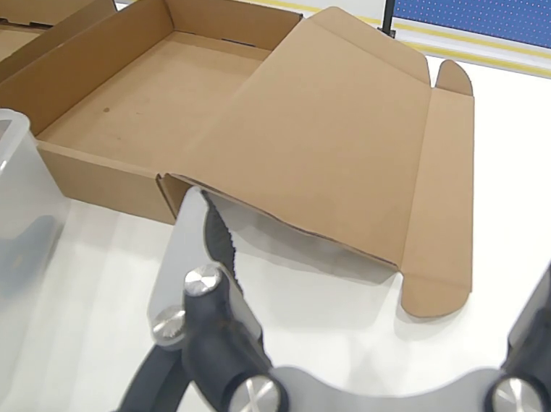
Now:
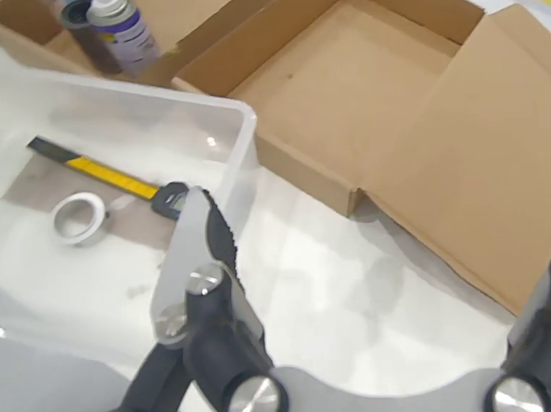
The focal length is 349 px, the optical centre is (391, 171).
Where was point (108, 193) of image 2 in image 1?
out of view
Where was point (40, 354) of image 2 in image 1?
out of view
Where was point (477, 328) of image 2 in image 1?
[352, 301]
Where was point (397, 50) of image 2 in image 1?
[228, 70]
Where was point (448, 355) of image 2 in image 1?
[318, 336]
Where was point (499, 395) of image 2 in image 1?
on the gripper
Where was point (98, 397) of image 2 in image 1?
out of view
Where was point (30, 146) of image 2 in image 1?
out of view
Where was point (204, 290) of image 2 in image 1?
on the gripper
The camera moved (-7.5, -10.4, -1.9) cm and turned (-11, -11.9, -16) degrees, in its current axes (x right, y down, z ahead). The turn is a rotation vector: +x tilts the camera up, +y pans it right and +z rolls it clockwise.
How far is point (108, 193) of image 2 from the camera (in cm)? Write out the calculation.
In image 1: out of view, so can't triangulate
Depth ≈ 32.8 cm
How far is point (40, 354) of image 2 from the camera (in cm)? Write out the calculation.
In image 1: out of view, so can't triangulate
Depth ≈ 25.0 cm
